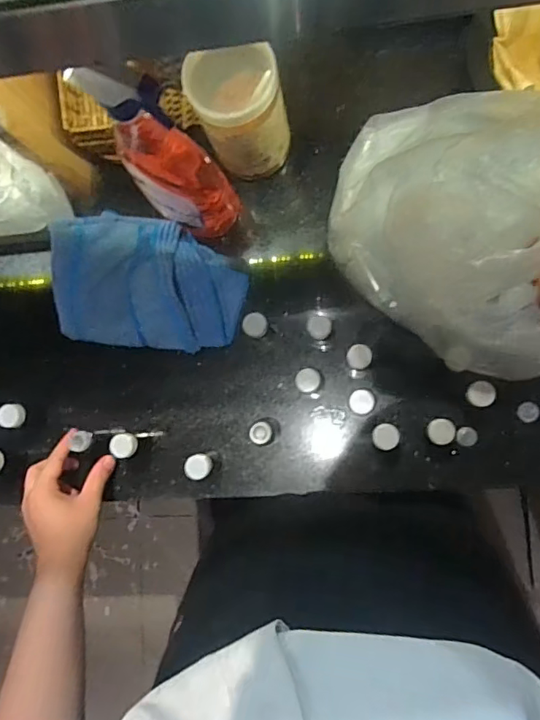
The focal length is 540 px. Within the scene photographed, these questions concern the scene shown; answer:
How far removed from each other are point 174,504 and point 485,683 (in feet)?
4.355

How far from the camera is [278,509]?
637 millimetres

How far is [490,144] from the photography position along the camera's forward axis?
36.6 centimetres

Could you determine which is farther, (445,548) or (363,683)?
(445,548)

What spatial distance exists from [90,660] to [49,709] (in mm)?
1173

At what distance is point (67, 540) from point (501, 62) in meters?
0.685

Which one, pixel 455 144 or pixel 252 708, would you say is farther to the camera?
pixel 455 144

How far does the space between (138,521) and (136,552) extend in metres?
0.091

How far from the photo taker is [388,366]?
23.96 inches

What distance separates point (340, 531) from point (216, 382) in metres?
0.223

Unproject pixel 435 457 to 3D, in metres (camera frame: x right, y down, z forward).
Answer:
(0.181, 0.106, 0.585)

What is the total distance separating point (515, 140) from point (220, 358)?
1.257ft

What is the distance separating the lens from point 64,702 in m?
0.481

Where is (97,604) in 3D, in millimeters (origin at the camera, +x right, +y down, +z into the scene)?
(-480, 681, 1501)

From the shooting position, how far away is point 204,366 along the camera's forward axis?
2.077 feet

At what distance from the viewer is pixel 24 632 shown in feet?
1.575

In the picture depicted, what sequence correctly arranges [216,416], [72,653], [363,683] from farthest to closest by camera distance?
[216,416] → [72,653] → [363,683]

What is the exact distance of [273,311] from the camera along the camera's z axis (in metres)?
0.629

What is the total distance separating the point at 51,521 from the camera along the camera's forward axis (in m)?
0.553

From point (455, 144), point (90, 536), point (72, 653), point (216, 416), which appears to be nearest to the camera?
point (455, 144)

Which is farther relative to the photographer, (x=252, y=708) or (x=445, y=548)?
(x=445, y=548)

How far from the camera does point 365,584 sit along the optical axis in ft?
1.981

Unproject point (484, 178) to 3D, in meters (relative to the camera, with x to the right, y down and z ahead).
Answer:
(0.151, -0.127, 0.374)
